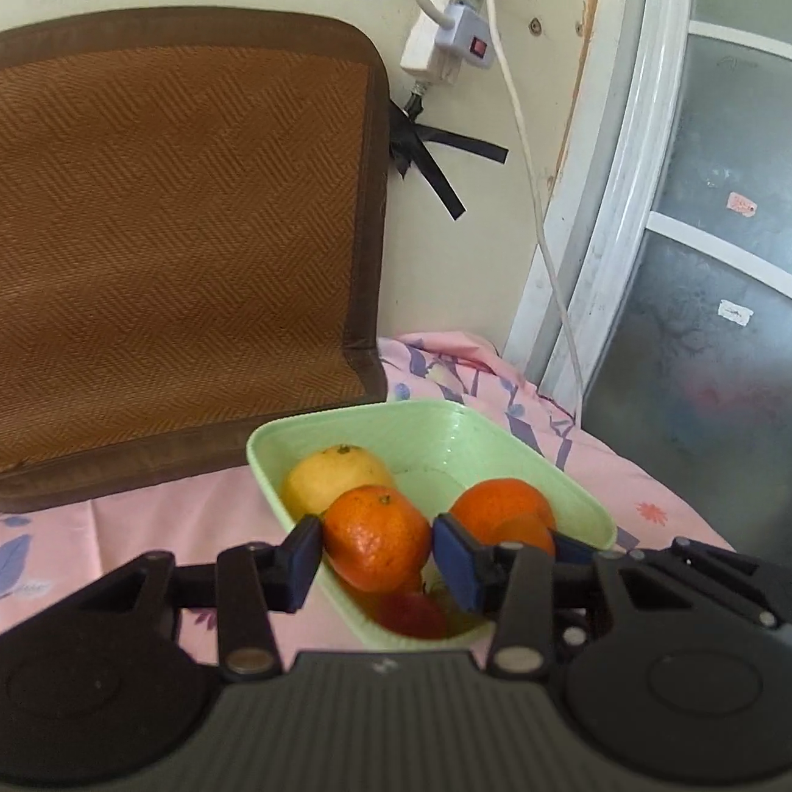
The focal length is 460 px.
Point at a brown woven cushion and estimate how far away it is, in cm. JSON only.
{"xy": [144, 205], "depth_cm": 25.2}
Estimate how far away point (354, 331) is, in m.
0.410
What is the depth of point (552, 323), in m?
0.552
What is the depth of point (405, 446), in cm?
32.4
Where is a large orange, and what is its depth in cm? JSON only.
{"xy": [374, 534], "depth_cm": 13.6}
